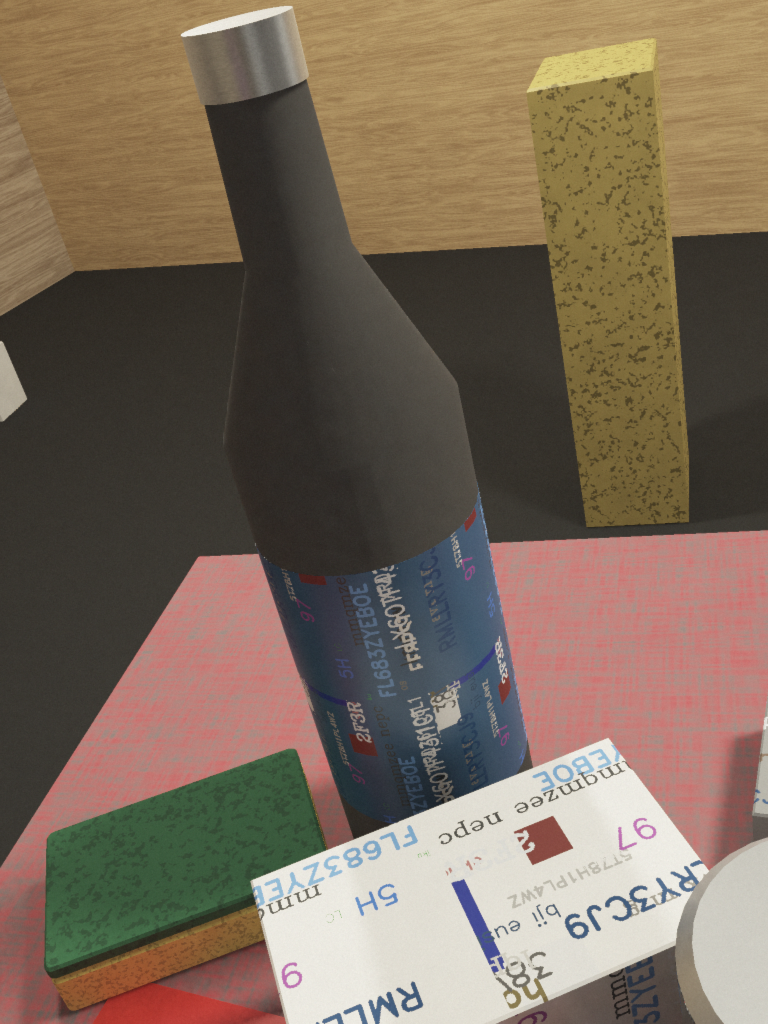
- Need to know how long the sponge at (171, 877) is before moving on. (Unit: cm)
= 10.7
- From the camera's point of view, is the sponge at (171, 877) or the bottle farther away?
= sponge
